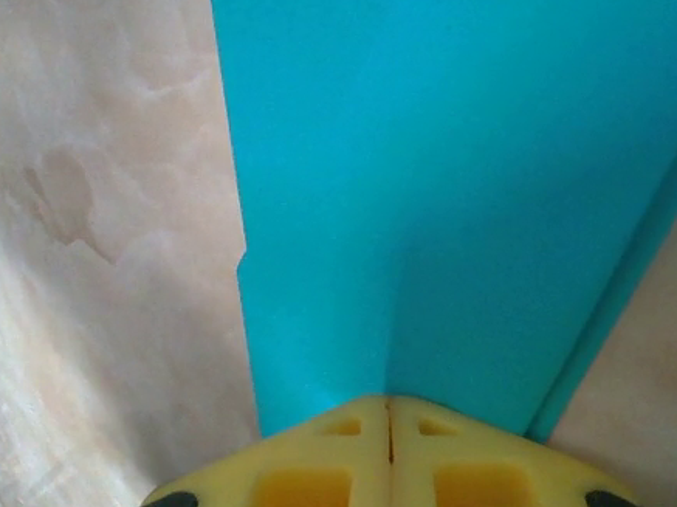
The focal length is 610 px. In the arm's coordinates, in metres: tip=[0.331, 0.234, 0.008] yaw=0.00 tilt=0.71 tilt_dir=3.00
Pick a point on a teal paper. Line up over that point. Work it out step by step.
Teal paper: pixel (476, 36)
Spot straight below the gripper: (394, 424)
Gap right in the image ≈ 0.012 m
Gap up in the image ≈ 0.059 m
Image right, in the arm's axes = (cos(yaw), sin(yaw)) = (cos(0.00), sin(0.00)) = (1.000, 0.000)
Image up, in the arm's axes = (-sin(yaw), cos(yaw)) = (0.000, 1.000)
Move = gap right × image right + gap up × image up = 0.012 × (1.000, 0.000) + 0.059 × (0.000, 1.000) = (0.012, 0.059) m
Goal = tip + move = (0.331, 0.234) + (0.012, 0.059) = (0.343, 0.293) m
Length of the move = √(0.012² + 0.059²) = 0.060 m
Lined up already (within 0.02 m)? 0.060 ≥ 0.02, so no
